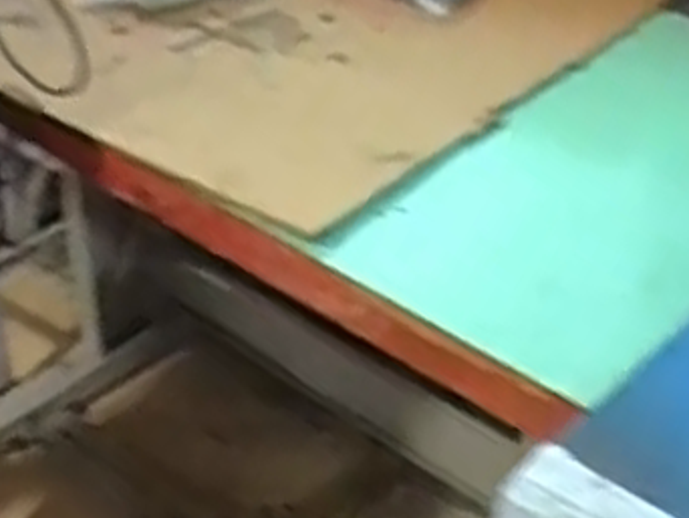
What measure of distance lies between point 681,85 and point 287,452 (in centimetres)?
86.1

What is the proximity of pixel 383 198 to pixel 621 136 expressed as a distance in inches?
9.57

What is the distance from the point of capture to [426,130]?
3.702ft

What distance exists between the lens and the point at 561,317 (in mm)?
1039

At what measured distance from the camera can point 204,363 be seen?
1911 millimetres

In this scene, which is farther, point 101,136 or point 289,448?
point 289,448

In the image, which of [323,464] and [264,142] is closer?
[264,142]

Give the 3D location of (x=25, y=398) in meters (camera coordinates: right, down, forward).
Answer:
(-0.438, 0.191, 1.860)

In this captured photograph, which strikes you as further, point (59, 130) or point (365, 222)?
point (59, 130)

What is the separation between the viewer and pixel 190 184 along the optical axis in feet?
3.609

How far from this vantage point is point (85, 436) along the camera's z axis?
1910mm

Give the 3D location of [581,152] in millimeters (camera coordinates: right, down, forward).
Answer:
(201, -91, 1153)

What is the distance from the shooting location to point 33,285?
2080mm

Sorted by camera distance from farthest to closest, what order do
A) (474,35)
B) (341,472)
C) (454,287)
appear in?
(341,472) → (474,35) → (454,287)

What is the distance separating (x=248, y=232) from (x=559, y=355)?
26.4 centimetres

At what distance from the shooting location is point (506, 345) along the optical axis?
1.013 m

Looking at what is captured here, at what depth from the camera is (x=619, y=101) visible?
47.28 inches

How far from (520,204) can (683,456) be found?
0.539m

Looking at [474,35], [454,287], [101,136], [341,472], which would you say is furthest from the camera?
[341,472]

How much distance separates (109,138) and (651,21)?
52.5 cm

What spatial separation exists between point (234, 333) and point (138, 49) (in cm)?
72.4

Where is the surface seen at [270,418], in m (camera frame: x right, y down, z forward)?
(-0.103, 0.224, 1.902)

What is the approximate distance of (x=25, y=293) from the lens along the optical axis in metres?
2.083
